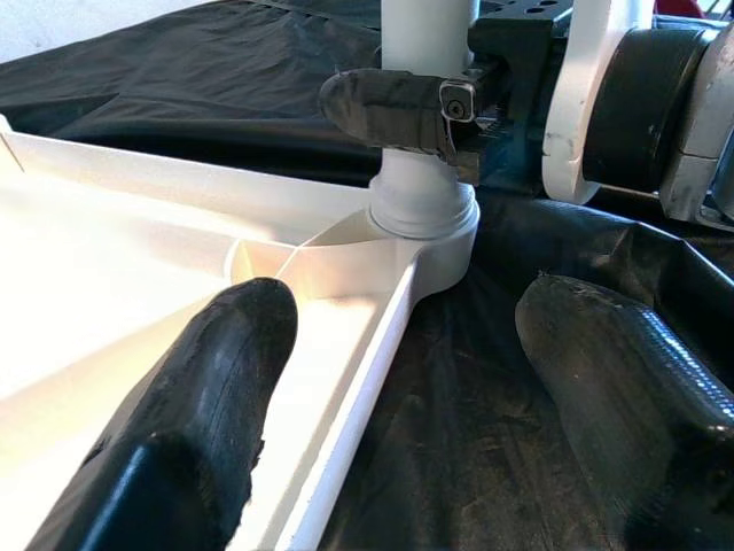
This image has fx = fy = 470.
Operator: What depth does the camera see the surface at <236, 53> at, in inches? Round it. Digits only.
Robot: 17
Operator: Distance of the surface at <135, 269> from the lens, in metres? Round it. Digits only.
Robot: 0.24
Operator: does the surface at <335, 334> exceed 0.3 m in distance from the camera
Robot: no
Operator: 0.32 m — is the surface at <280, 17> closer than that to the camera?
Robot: no
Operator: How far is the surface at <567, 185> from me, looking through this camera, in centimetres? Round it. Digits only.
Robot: 14
